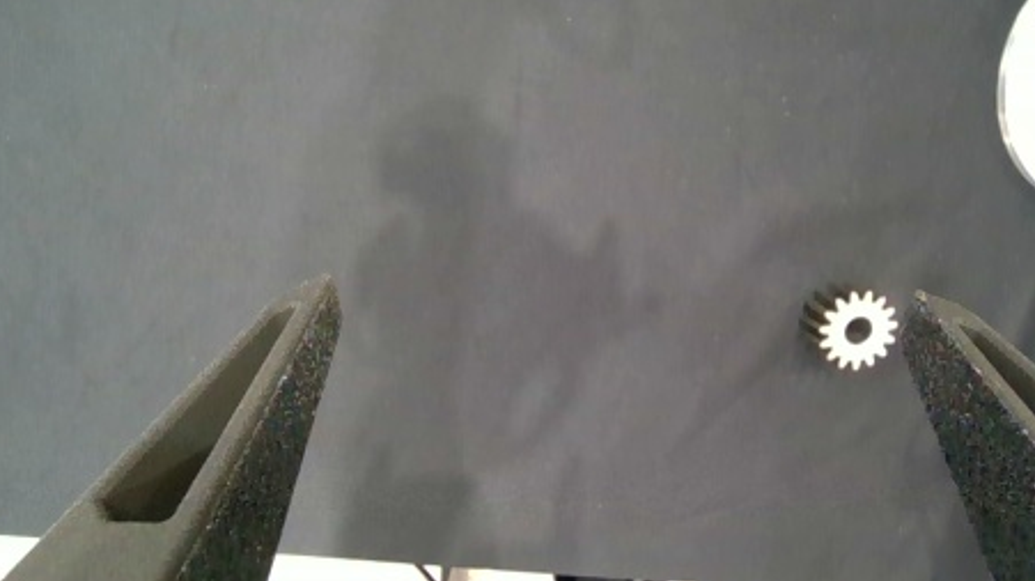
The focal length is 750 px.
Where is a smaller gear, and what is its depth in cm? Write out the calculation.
Location: (847, 322)
Edge pixels: (849, 292), (849, 368)
Size in pixels = 368 - 292 = 76 px
Real size ~ 4.0 cm
Distance = focal length * real size / size in pixels = 750 * 4.0 / 76 = 39.5 cm
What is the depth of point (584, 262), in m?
0.382
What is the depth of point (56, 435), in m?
0.376
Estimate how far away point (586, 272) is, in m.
0.384
